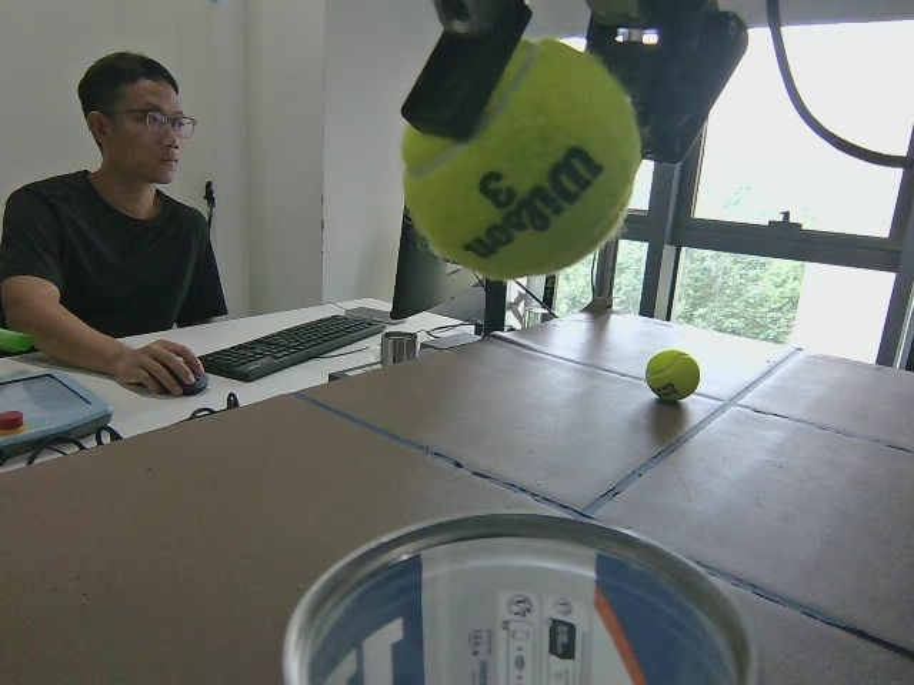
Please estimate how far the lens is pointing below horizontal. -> 15°
